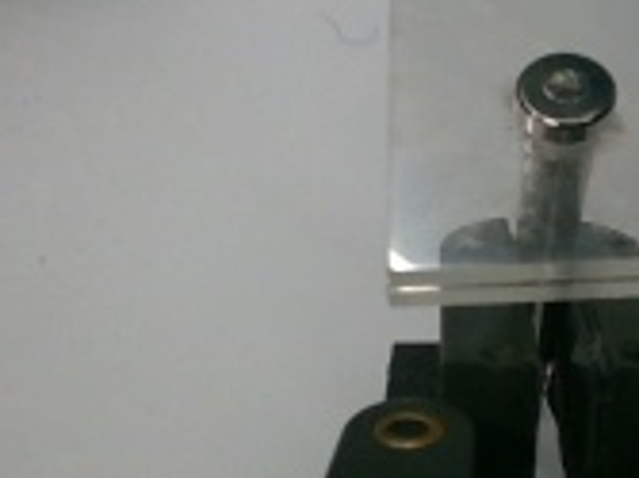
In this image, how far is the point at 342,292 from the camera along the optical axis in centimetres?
14.5

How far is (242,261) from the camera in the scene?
0.513ft

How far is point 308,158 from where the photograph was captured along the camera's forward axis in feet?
0.540

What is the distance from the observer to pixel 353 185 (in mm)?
157

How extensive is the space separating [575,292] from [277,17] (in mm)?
127

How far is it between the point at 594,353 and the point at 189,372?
8.9 centimetres

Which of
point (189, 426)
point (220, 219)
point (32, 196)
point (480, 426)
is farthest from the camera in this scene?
point (32, 196)

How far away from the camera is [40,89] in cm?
20.6

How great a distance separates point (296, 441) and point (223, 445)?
0.012 m

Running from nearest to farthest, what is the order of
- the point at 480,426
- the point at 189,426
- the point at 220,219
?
the point at 480,426 < the point at 189,426 < the point at 220,219

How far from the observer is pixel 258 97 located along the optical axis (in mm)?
179

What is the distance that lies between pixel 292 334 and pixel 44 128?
88 millimetres

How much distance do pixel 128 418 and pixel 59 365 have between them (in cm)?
2.0

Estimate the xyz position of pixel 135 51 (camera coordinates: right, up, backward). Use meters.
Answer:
(-0.041, 0.043, -0.201)

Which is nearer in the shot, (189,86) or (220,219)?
(220,219)

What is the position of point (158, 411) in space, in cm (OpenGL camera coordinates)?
(-2.6, -2.9, -14.6)

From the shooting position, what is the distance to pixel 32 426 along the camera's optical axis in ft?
0.507

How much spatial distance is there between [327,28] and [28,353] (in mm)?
88

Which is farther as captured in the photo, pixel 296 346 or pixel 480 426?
pixel 296 346

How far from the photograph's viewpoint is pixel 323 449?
0.131 meters

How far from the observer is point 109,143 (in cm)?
18.7

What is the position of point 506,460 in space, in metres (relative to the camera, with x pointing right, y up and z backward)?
(0.017, -0.020, -0.074)

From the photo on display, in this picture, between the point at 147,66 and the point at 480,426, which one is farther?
the point at 147,66
